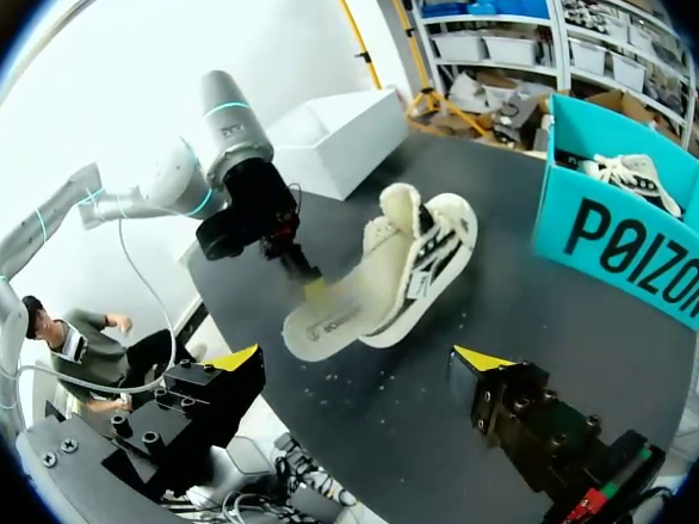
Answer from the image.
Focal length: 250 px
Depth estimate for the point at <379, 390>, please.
That's 28.4 centimeters.

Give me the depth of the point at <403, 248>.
It's 30.7 centimeters away.

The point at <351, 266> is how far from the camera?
Close to 41.9 centimeters.

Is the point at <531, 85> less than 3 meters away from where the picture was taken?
yes

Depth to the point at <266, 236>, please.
The depth is 25.9 centimeters.

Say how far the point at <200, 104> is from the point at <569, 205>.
I get 46.9 centimeters.

